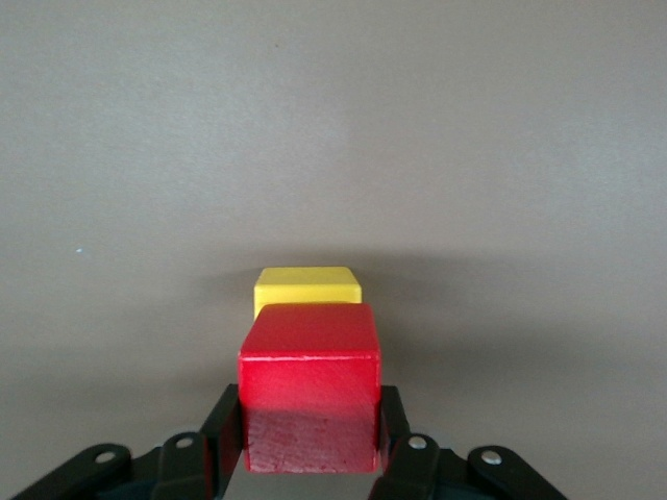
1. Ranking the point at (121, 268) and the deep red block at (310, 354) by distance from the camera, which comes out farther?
The point at (121, 268), it's more distant.
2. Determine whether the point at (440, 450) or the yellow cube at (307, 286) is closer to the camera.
That's the point at (440, 450).
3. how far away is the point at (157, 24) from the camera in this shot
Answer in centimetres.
I'd say 20.9 centimetres.
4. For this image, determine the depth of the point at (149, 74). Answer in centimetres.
I'd say 21.2 centimetres.
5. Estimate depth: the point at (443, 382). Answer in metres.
Its depth is about 0.250 metres.
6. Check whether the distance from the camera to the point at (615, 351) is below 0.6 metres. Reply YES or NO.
YES
